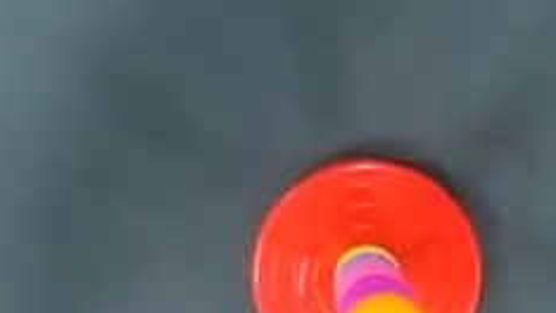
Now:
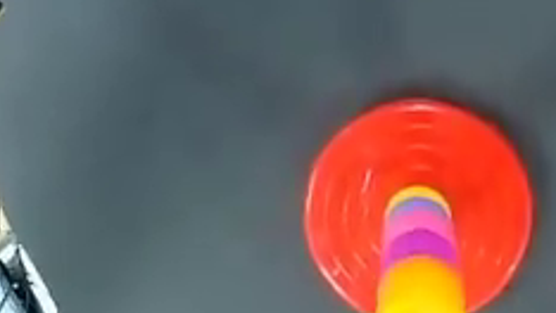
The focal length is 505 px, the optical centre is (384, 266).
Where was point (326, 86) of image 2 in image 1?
[275, 146]
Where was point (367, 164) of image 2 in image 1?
[313, 226]
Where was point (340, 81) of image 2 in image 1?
[289, 141]
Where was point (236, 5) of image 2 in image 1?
[186, 67]
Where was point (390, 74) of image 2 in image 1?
[338, 132]
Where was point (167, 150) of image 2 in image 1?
[117, 213]
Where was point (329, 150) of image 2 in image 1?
[279, 210]
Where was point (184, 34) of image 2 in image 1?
[134, 95]
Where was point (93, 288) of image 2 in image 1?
out of view
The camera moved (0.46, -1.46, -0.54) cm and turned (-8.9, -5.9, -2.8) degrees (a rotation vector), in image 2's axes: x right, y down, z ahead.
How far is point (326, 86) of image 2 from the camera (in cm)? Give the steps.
Same point in image 1: (275, 146)
Lens distortion: too large to triangulate
Depth ≈ 36.4 cm
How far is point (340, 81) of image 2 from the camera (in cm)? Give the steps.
Same point in image 1: (289, 141)
Lens distortion: too large to triangulate
Depth ≈ 36.3 cm
